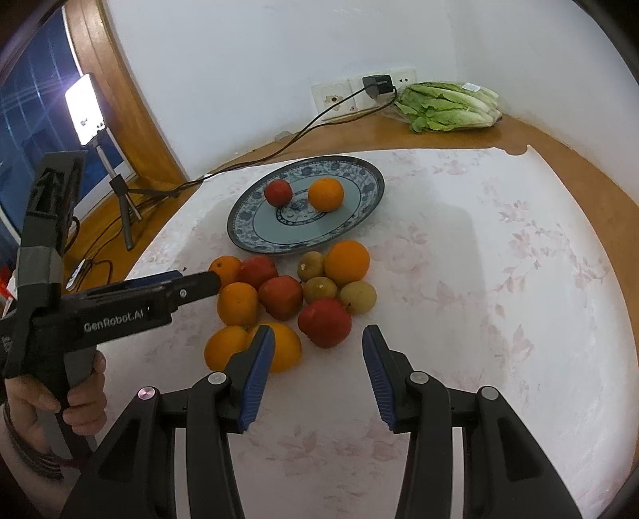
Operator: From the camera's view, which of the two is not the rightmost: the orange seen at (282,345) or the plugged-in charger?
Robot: The orange
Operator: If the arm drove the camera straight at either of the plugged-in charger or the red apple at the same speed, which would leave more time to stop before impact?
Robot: The plugged-in charger
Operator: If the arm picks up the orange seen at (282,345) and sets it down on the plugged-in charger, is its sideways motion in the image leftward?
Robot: No
